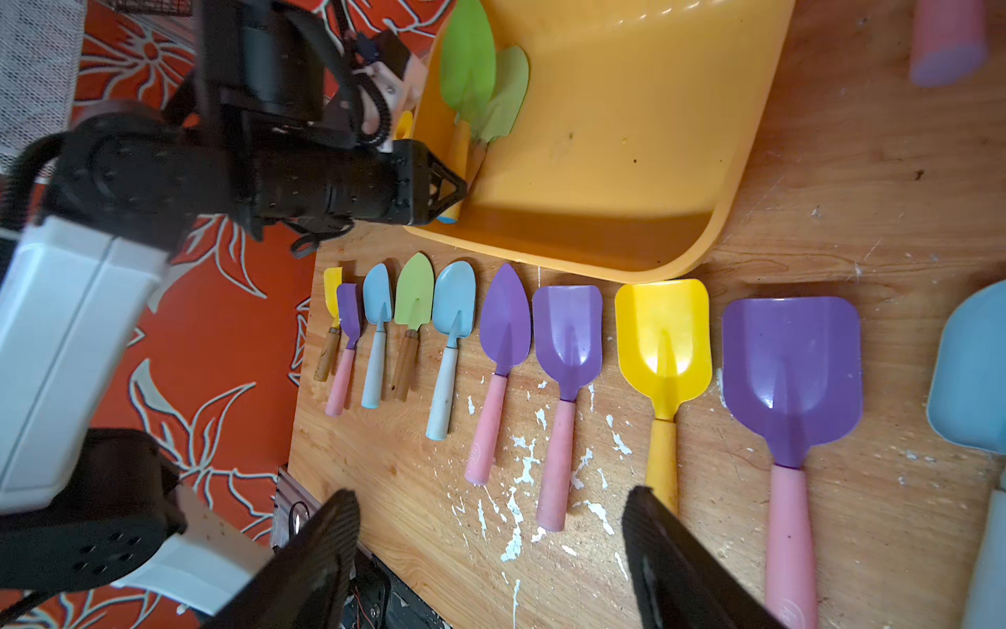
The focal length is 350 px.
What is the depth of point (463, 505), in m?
0.408
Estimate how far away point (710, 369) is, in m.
0.259
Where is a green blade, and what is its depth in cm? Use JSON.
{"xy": [466, 57], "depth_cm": 40.7}
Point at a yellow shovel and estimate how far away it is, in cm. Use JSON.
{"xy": [662, 313], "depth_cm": 27.9}
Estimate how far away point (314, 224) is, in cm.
28.7
